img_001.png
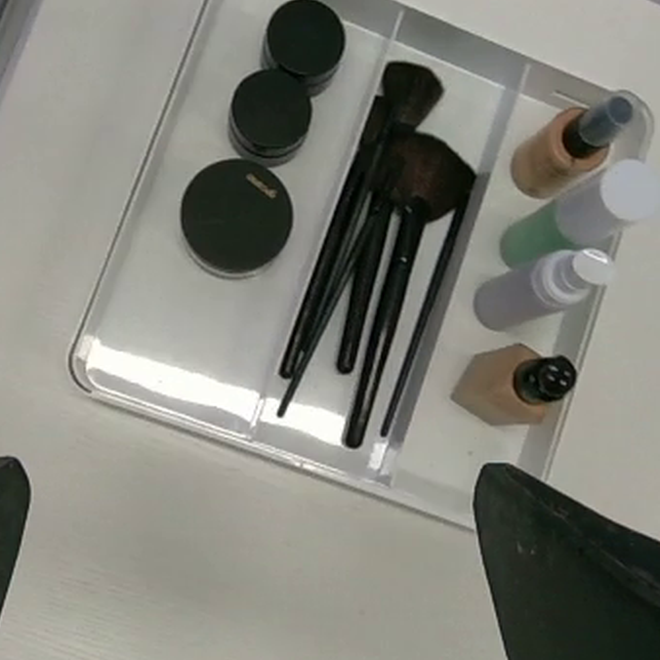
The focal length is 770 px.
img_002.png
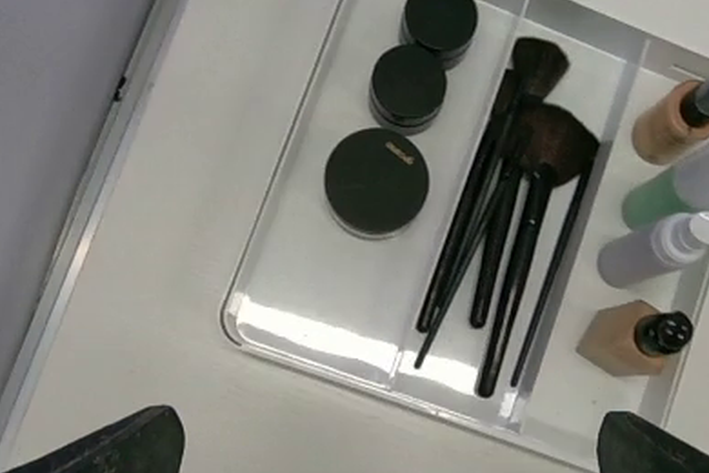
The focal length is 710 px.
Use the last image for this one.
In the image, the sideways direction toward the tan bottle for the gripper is right.
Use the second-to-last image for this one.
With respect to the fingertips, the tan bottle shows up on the right side of the frame.
